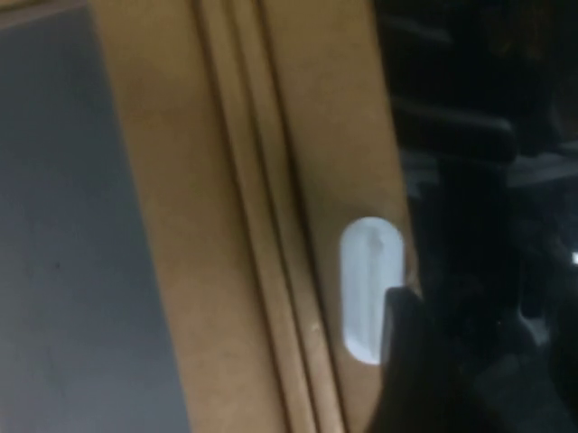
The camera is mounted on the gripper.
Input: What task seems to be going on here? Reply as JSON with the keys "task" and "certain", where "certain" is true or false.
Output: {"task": "possibly reaching towards the rounded slot in the brown board to grip or move it", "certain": false}
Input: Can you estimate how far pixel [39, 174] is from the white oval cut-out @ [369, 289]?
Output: 9.8 centimetres.
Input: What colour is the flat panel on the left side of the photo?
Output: The flat panel on the left is dark grey.
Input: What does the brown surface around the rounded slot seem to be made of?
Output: It looks like cardboard or a similar fibreboard.
